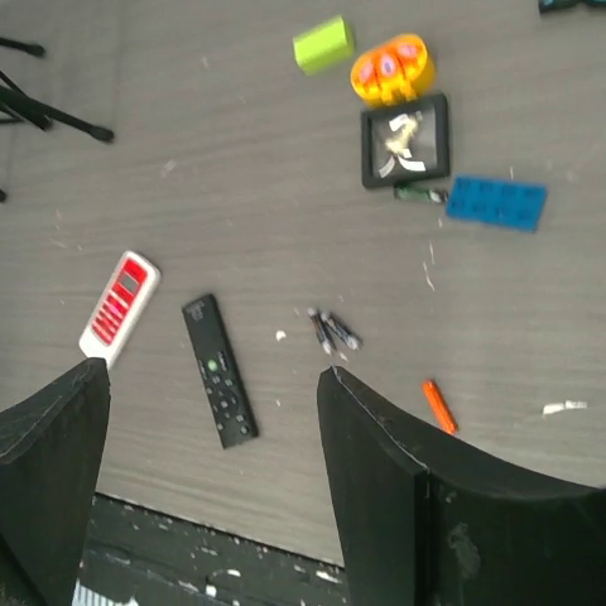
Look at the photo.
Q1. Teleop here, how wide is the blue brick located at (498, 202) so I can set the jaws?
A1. roughly 3.3 cm

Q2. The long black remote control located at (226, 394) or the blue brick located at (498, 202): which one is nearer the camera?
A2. the blue brick

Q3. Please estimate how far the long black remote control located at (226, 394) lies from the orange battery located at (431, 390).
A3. roughly 18.8 cm

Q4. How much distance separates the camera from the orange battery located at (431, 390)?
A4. roughly 43.0 cm

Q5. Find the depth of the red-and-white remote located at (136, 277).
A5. roughly 60.6 cm

